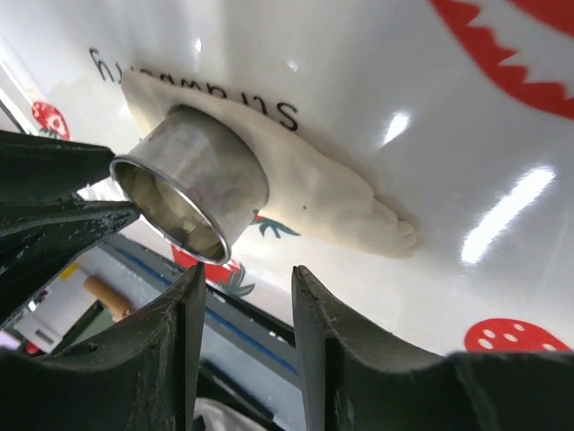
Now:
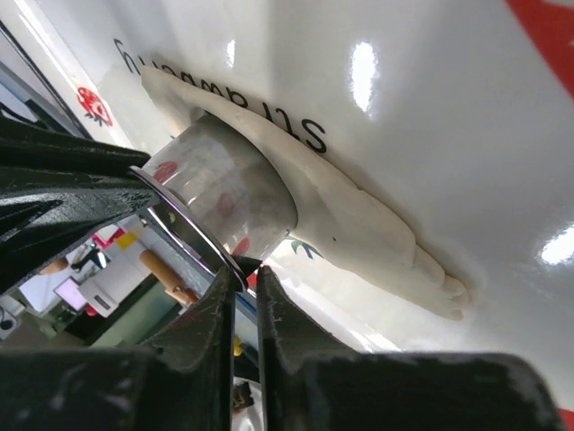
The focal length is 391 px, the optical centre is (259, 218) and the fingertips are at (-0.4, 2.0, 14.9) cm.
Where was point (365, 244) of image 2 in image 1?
[332, 204]
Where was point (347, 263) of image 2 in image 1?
[314, 229]
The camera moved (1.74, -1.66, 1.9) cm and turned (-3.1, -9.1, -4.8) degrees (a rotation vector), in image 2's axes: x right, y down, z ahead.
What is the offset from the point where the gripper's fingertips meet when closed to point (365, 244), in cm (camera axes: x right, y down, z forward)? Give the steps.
In image 1: (332, 204)
Lens distortion: small
Corrected for the turn = (332, 204) rotated by (3.1, 9.1, 4.8) degrees = (401, 191)
Shift in y = 191 - 244 = -53 px
Pixels from centre = 191 - 218 = -27 px
Depth = (focal length * move down - pixels from centre * move ahead) / shift = (391 * (-1.66) - (-27) * 1.9) / (-53) = (-649.06 - (-51.3)) / (-53) = -597.76 / (-53) = 11.3 cm
Right of the camera = (x - centre x) * depth / focal length = (365 - 259) * 11.3 / 391 = 3.1 cm
Down from the camera = (y - centre y) * depth / focal length = (244 - 218) * 11.3 / 391 = 0.8 cm
Offset = (right, down, depth) - fingertips = (3.1, 0.8, 11.3) - (-0.4, 2.0, 14.9) = (3.5, -1.2, -3.6) cm
Between the fingers? no
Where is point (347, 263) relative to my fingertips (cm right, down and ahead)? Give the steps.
In image 1: (314, 229)
Lens distortion: small
Corrected for the turn = (314, 229) rotated by (3.1, 9.1, 4.8) degrees = (379, 215)
Shift in y = 215 - 263 = -48 px
Pixels from centre = 215 - 218 = -3 px
Depth = (focal length * move down - pixels from centre * move ahead) / shift = (391 * (-1.66) - (-3) * 1.9) / (-48) = (-649.06 - (-5.7)) / (-48) = -643.36 / (-48) = 13.4 cm
Right of the camera = (x - centre x) * depth / focal length = (347 - 259) * 13.4 / 391 = 3.0 cm
Down from the camera = (y - centre y) * depth / focal length = (263 - 218) * 13.4 / 391 = 1.5 cm
Offset = (right, down, depth) - fingertips = (3.0, 1.5, 13.4) - (-0.4, 2.0, 14.9) = (3.4, -0.5, -1.5) cm
Between the fingers? maybe
